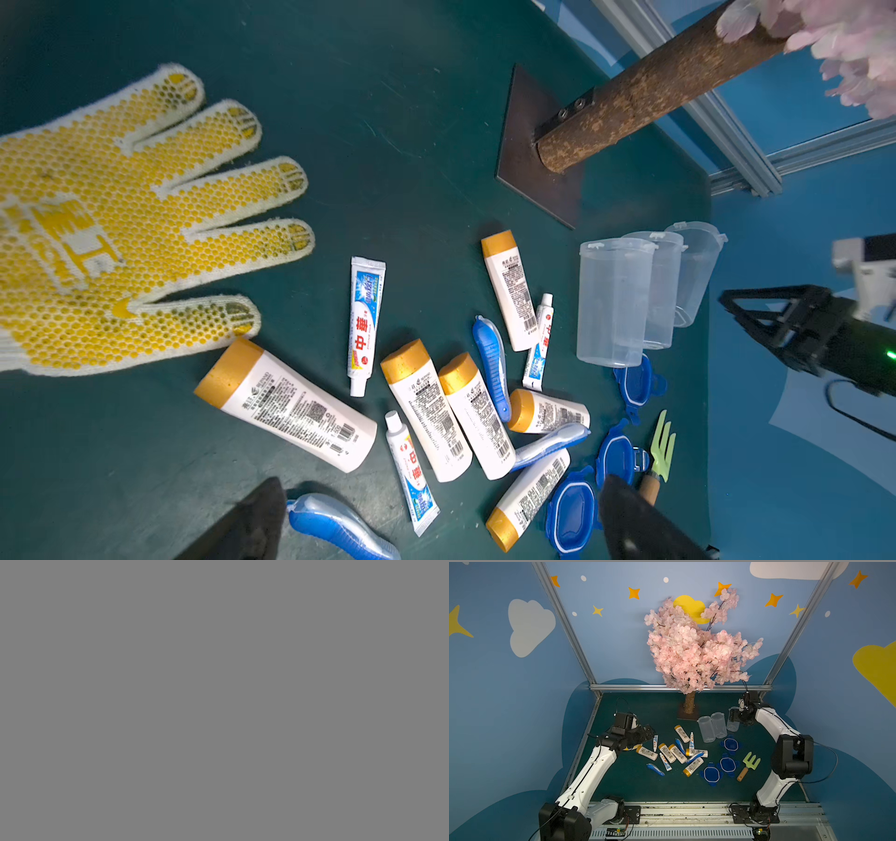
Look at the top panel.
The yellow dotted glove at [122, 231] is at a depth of 186 mm.
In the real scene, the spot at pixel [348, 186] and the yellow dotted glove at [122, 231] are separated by 144 mm, point to point.
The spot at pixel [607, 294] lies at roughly 387 mm from the camera.
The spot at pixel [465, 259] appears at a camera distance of 320 mm.
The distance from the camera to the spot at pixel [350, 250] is 261 mm.
